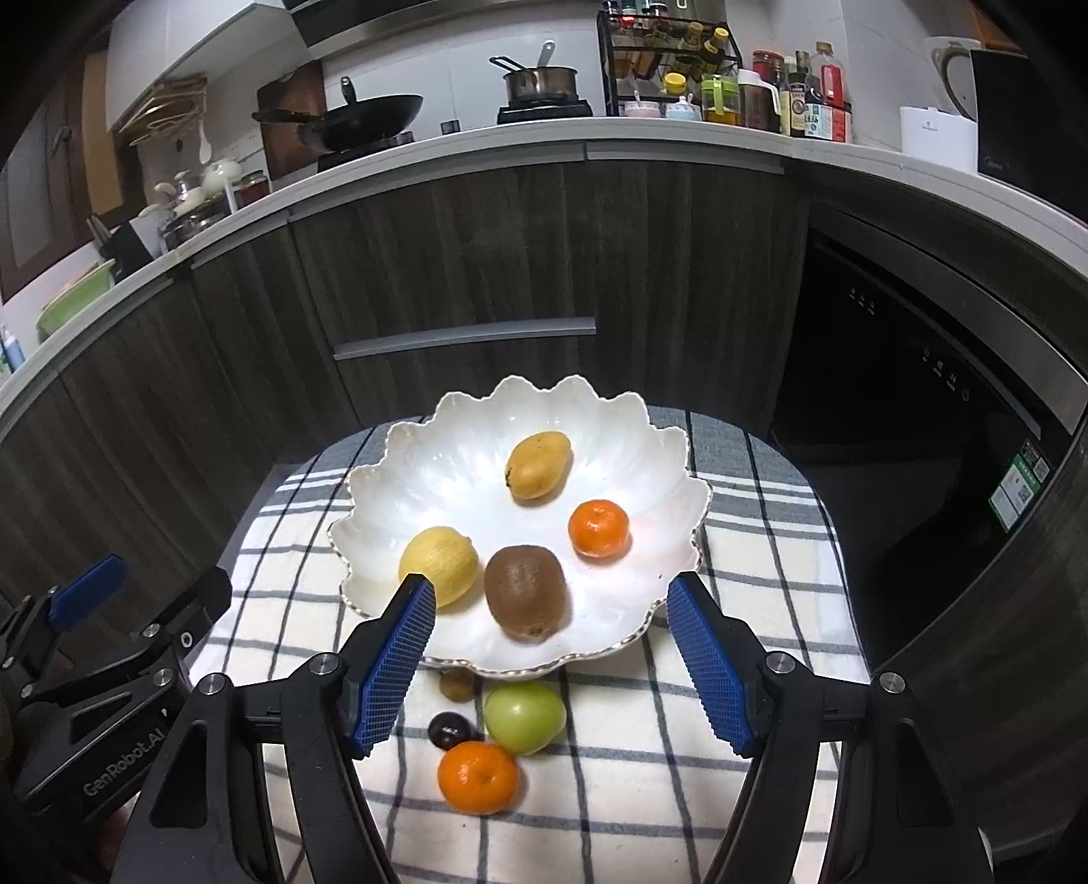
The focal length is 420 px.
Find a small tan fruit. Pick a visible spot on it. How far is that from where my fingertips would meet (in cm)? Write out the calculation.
Where the fingertips would meet: at (554, 583), depth ≈ 12.9 cm
Small tan fruit: at (538, 464), depth ≈ 35.4 cm
Forward = object depth − fingertip depth = 35.4 − 12.9 = 22.5 cm
Right of the fingertips ≈ -1.2 cm
Down from the fingertips ≈ -3.9 cm
Straight-line distance = √(forward² + right² + down²) = √(22.5² + (-1.2)² + (-3.9)²) = 22.9 cm
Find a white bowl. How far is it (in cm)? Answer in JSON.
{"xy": [440, 470], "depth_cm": 38.8}
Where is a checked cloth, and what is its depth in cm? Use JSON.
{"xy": [632, 796], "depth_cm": 19.3}
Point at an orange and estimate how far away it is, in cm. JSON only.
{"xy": [477, 774], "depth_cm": 18.2}
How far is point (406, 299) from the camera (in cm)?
75.5
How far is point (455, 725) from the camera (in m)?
0.220
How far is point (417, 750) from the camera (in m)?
0.224
